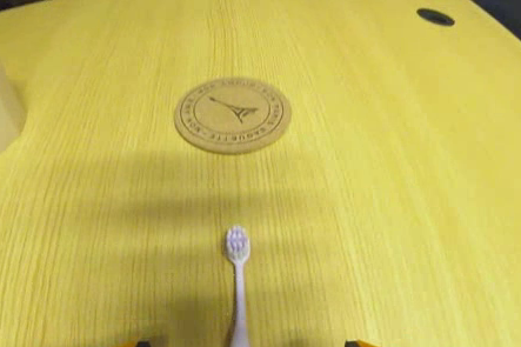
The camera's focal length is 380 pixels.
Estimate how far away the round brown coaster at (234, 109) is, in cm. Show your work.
Physical span ≈ 9.2 cm
Edge pixels: (175, 115), (288, 115)
Span in the image = 288 - 175 = 113 px
Distance from the camera = focal length × physical span / span in the image = 380 × 9.2 / 113 = 30.9 cm
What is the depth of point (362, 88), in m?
0.321
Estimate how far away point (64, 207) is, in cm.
24.8
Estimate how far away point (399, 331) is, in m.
0.189
